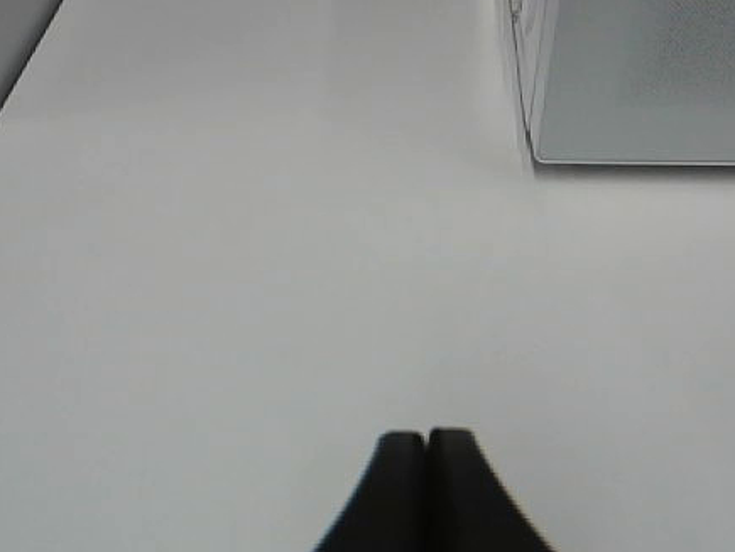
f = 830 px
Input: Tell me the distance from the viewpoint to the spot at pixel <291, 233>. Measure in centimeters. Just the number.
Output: 51.0
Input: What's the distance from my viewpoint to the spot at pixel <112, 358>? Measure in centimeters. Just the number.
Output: 44.9
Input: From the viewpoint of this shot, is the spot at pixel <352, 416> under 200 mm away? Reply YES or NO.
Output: NO.
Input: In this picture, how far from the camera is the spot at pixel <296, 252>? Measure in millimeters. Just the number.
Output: 499
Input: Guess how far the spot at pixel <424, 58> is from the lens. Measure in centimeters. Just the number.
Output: 63.5
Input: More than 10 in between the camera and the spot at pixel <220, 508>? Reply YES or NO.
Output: YES.
